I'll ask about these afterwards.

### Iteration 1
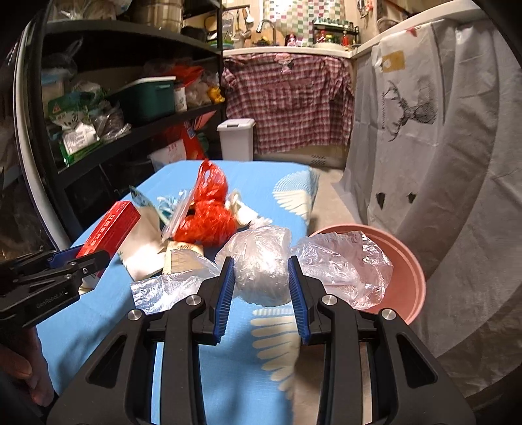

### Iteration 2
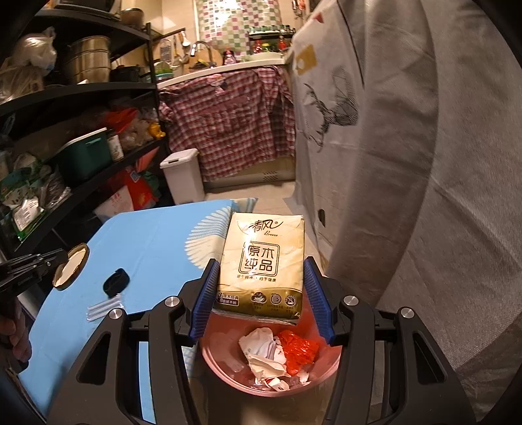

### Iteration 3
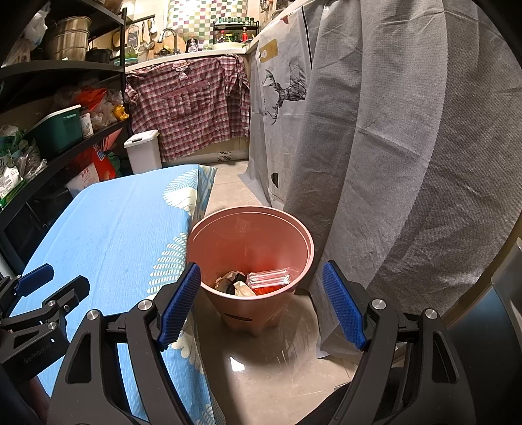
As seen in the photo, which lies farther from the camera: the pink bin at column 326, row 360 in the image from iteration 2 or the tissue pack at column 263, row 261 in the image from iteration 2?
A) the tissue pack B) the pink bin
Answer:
B
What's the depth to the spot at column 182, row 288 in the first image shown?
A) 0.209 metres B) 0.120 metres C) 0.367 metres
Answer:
B
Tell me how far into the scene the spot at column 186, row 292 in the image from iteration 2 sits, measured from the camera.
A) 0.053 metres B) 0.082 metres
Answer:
B
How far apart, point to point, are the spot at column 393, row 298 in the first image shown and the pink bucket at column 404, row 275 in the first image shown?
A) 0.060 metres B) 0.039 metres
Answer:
A
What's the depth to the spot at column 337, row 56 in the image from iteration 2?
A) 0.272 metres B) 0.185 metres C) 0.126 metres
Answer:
A
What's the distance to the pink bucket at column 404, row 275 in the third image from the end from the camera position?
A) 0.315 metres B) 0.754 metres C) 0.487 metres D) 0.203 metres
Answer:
A
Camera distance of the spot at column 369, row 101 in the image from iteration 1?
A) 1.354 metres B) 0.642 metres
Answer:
B
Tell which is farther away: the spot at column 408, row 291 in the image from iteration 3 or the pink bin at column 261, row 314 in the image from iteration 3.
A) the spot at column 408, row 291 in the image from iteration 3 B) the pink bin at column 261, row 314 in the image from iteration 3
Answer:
B
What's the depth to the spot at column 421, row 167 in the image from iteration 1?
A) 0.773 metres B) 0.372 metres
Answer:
B
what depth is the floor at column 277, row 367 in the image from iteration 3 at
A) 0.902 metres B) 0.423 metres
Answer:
B
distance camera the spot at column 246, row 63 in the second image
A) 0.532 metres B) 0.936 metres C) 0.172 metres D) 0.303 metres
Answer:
B
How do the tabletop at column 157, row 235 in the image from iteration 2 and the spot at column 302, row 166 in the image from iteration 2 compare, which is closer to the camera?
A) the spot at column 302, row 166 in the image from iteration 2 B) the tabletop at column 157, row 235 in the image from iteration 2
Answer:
B
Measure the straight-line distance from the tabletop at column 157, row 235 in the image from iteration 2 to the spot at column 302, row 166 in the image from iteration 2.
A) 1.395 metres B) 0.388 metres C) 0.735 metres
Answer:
C
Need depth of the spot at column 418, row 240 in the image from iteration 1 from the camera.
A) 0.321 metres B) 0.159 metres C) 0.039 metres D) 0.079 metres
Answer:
A
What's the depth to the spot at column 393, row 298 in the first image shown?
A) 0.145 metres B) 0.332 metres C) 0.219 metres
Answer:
B
